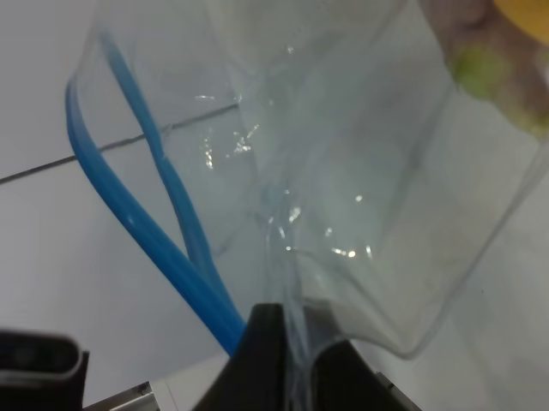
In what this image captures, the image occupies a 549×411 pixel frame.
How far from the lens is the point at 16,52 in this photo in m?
0.425

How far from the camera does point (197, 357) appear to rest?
0.487m

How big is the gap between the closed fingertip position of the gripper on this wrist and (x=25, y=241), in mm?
396

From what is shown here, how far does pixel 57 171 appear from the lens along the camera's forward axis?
17.66 inches

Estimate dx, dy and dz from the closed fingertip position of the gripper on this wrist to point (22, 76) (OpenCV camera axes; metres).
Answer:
(-0.209, -0.136, 0.309)

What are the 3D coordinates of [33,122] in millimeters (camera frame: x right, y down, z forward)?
(-201, -69, 438)

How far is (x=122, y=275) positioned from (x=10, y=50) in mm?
208

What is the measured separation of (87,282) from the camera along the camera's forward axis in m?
0.468

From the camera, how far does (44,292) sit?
460 millimetres

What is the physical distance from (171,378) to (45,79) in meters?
0.280

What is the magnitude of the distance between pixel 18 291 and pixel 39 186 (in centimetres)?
9.4

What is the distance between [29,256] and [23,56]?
0.167m

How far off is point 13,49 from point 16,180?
0.107 metres

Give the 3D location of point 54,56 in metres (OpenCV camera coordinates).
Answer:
(-0.180, -0.122, 0.429)

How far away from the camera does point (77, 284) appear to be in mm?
466

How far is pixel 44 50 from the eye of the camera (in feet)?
1.400

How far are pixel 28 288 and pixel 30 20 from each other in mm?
224

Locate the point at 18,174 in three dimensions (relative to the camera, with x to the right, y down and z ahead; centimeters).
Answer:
(-21.8, -2.7, 44.5)

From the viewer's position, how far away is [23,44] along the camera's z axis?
42.4 centimetres

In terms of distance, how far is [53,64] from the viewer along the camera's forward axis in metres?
0.430
